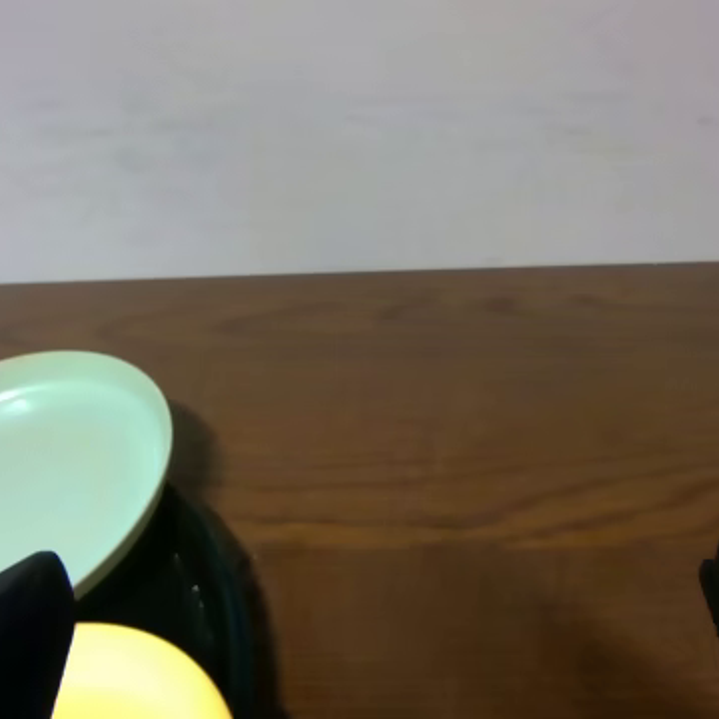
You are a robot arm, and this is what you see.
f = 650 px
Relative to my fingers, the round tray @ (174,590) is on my left.
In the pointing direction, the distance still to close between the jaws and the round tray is 6 in.
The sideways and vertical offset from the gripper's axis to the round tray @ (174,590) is 4 in left and 6 in down.
